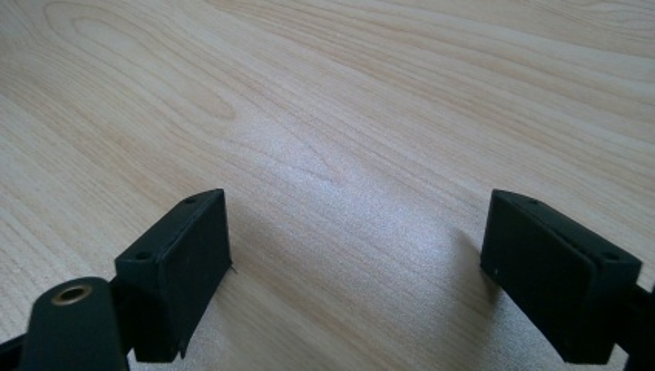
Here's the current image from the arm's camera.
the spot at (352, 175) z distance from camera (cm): 11.6
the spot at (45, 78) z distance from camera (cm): 13.9
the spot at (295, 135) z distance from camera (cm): 12.5
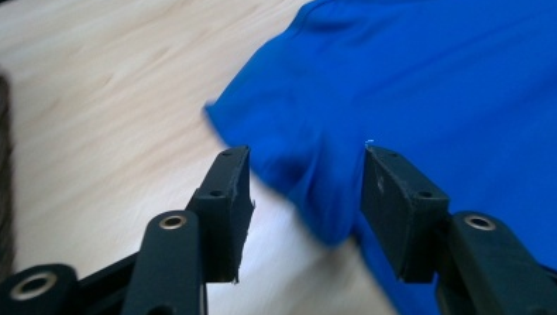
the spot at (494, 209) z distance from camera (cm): 13.5
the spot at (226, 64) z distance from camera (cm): 22.4
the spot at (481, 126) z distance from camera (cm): 15.9
